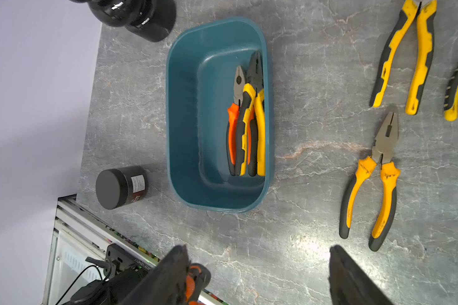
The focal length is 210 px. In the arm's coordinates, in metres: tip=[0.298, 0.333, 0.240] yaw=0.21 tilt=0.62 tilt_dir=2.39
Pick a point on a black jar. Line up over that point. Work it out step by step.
Black jar: pixel (121, 188)
Where the gripper would land: (314, 182)
Offset right in the image: about -0.327 m
Offset up in the image: about -0.025 m
Image right, in the arm's axes = (cos(yaw), sin(yaw)) = (cos(0.21), sin(0.21)) = (0.978, 0.208)
Image up, in the arm's axes = (-sin(yaw), cos(yaw)) = (-0.208, 0.978)
Move = offset right * image right + offset up * image up = -0.327 * (0.978, 0.208) + (-0.025) * (-0.208, 0.978) = (-0.315, -0.092) m
New position = tip + move = (0.298, 0.333) + (-0.315, -0.092) = (-0.017, 0.241) m
Length of the move = sqrt((-0.315)^2 + (-0.092)^2) = 0.328 m
Lined up before the move (within 0.02 m)? 0.328 >= 0.02, so no
